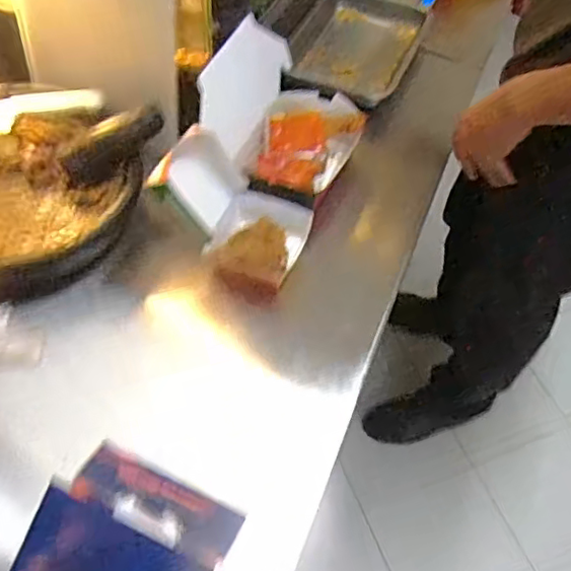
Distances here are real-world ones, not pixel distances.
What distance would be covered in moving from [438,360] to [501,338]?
16.1cm

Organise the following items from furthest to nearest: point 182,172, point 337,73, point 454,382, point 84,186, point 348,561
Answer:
point 454,382, point 348,561, point 337,73, point 84,186, point 182,172

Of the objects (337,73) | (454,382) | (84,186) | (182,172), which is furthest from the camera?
(454,382)

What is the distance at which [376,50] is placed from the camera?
3.617 ft

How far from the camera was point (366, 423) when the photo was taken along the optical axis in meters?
1.585

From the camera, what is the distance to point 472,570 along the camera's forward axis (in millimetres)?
1480

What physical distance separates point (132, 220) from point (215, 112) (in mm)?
177

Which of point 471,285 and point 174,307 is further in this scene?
point 471,285

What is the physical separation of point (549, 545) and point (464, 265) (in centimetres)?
66.9

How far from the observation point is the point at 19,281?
0.750 m

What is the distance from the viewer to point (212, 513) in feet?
2.027

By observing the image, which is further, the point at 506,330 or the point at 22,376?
the point at 506,330

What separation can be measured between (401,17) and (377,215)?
40.1 centimetres

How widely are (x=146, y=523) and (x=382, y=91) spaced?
773 mm

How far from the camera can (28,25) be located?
884 millimetres

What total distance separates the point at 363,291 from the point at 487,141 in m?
0.352

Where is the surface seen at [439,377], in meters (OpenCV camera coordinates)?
(0.389, 0.233, 1.568)

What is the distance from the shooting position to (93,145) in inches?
32.61

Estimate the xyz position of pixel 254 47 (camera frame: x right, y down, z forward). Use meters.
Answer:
(-0.044, -0.333, 0.874)

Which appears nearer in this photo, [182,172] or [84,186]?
[182,172]

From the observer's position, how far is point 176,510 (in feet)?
2.023

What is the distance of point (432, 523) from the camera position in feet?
5.041

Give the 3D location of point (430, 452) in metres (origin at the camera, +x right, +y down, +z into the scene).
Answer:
(0.365, 0.421, 1.563)
